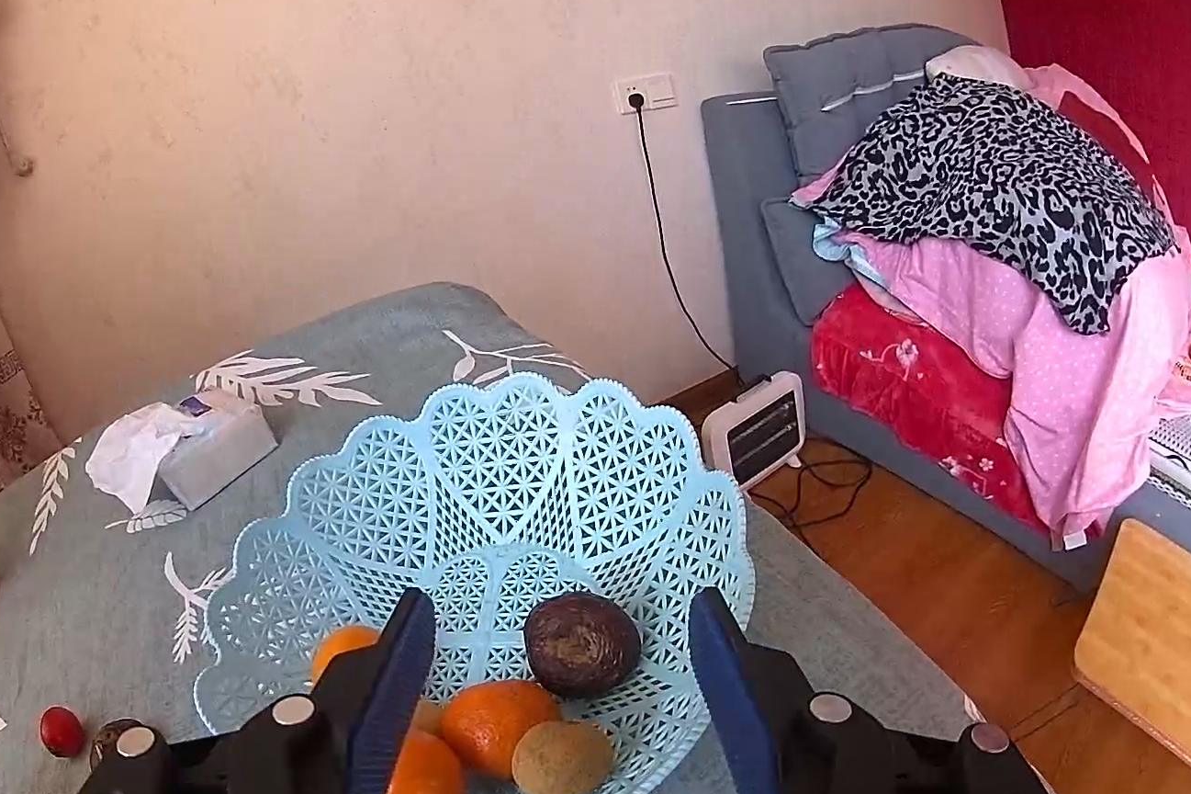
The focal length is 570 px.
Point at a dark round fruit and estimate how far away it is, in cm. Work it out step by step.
Position in the image: (580, 638)
Opposite edges: (528, 655), (638, 633)
Apparent size = √((638 − 528)² + (655 − 633)²) = 112 px
Physical size ≈ 3.9 cm
Depth = focal length × physical size ÷ apparent size = 570 × 3.9 ÷ 112 = 19.8 cm
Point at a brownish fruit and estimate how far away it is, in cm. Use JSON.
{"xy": [560, 763], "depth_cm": 13.9}
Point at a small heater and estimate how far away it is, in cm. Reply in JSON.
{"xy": [754, 435], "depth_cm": 126.8}
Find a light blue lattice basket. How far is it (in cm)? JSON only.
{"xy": [519, 493], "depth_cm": 26.8}
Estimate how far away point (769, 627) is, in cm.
19.5
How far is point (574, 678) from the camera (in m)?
0.184
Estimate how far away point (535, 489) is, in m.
0.265
